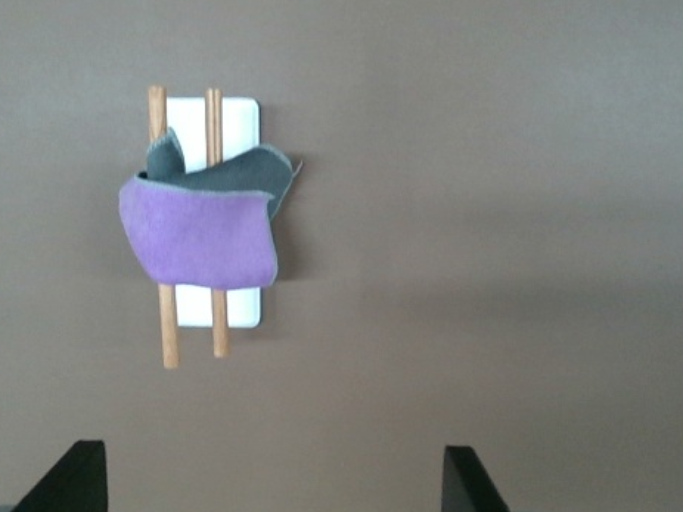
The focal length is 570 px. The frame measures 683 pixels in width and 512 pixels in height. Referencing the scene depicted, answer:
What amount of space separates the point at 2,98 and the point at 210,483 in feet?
1.585

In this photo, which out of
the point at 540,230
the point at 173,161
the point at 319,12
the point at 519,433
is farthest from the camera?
the point at 519,433

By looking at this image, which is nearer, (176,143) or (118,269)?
(176,143)

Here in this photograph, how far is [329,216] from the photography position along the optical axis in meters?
0.604

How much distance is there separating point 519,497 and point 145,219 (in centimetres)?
51.8

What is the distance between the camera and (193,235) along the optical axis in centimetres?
47.5

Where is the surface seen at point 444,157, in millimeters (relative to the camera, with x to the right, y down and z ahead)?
(105, -101, 593)

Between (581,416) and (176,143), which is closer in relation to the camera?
(176,143)

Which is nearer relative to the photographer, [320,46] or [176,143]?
[176,143]

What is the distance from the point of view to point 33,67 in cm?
57.4

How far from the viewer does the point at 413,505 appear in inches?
26.09

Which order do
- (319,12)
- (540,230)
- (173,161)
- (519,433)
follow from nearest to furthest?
(173,161), (319,12), (540,230), (519,433)

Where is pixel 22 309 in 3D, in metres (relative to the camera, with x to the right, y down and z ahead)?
(-0.357, 0.060, 0.620)

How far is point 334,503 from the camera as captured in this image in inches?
26.09

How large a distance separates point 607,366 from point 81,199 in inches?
23.48

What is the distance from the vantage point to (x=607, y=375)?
63.5 centimetres

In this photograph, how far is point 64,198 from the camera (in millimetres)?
599

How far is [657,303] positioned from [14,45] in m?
0.725

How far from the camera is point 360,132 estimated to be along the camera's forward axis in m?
0.588

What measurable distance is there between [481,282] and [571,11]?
282 mm

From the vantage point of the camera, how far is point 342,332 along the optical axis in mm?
627

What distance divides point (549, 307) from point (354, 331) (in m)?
0.210

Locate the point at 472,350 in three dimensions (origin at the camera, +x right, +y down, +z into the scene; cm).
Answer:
(14.2, 10.3, 63.0)
